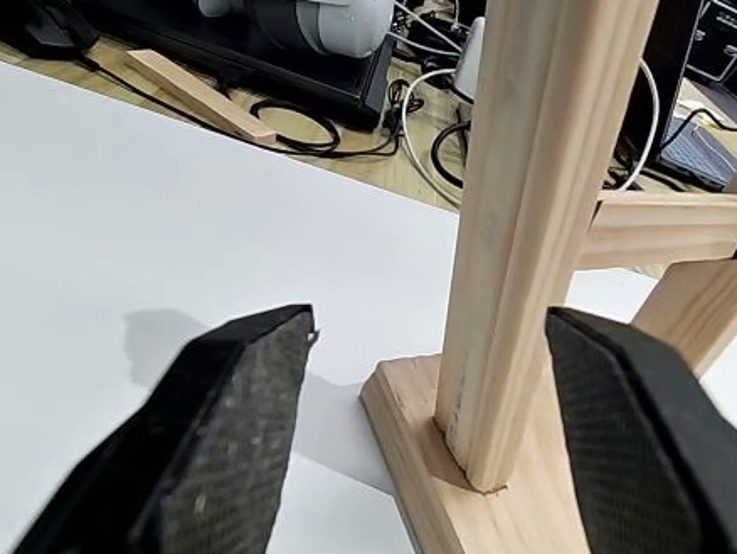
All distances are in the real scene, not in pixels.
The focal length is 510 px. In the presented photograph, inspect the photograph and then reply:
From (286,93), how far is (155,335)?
11.37 inches

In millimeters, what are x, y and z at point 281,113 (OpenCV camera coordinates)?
(-70, -135, 444)

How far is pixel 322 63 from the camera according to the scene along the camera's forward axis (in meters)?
0.485

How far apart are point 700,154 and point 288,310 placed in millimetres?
863

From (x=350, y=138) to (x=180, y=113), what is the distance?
0.133m

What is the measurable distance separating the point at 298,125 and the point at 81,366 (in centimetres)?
28.1

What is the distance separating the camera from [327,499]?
197 millimetres

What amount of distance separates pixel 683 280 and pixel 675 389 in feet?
0.477

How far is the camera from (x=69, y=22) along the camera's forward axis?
0.418 metres

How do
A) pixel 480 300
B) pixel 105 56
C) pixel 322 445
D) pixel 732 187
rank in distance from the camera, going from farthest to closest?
pixel 105 56
pixel 322 445
pixel 732 187
pixel 480 300

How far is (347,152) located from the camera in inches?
16.85

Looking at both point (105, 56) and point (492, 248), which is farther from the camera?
point (105, 56)

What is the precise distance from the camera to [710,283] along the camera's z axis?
172 millimetres

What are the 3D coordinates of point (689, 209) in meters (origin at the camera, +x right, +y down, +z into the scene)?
(0.091, -0.019, 0.136)

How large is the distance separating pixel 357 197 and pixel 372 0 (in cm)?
18.2

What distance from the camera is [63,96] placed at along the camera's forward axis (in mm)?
363

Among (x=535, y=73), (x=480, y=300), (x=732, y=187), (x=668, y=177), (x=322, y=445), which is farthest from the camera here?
(x=668, y=177)

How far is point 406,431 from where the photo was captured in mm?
200

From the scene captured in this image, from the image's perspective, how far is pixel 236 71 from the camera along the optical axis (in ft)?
1.482

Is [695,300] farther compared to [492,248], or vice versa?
[695,300]

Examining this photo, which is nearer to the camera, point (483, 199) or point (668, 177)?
point (483, 199)

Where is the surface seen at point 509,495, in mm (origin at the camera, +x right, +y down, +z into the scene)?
(53, 83, 184)

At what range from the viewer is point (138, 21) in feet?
1.470
